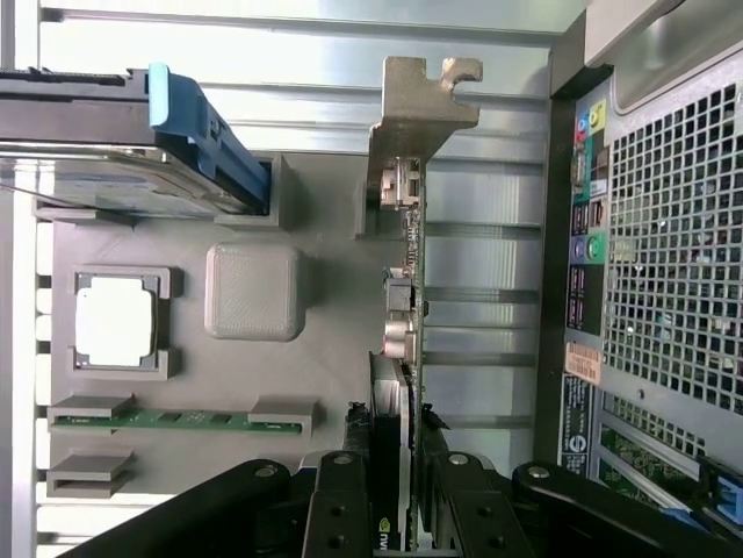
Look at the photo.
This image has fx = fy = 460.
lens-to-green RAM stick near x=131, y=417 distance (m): 0.255
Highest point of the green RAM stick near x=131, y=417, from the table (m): 0.021
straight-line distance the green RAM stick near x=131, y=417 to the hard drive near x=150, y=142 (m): 0.190
